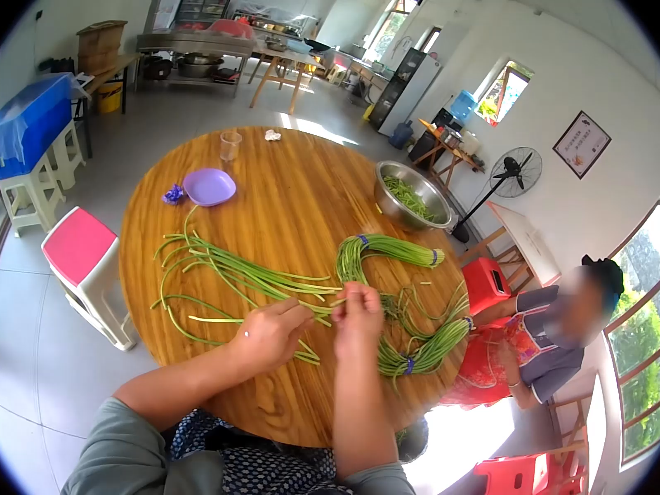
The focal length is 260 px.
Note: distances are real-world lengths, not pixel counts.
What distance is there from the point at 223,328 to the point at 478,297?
1.37 metres

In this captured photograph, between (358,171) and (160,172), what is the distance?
713 mm

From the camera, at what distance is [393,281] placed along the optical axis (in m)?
0.67

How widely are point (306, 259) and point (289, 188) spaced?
10.20 inches

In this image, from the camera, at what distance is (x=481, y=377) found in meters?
0.77

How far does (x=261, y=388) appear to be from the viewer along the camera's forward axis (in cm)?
37.6

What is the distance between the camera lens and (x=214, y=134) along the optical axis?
2.508ft

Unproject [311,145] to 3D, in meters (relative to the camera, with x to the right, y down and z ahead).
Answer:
(-0.074, -0.410, 0.960)

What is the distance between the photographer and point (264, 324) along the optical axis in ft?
1.00

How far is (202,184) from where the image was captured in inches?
22.89

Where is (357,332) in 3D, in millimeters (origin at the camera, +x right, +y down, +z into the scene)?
(40, 122, 350)

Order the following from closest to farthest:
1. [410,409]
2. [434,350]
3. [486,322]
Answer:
[410,409] < [434,350] < [486,322]

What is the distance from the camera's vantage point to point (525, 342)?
0.69 m

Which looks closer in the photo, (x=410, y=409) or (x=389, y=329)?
(x=410, y=409)

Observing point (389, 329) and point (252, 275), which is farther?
point (389, 329)

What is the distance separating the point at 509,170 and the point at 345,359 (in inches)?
117.37

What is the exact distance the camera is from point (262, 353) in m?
0.29

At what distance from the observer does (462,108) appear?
306.7 cm

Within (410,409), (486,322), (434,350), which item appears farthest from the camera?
(486,322)

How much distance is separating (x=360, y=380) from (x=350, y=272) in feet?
0.94

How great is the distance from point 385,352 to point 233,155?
27.77 inches

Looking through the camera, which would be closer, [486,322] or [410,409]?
[410,409]

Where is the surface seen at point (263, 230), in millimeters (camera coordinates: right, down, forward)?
(-160, -43, 599)
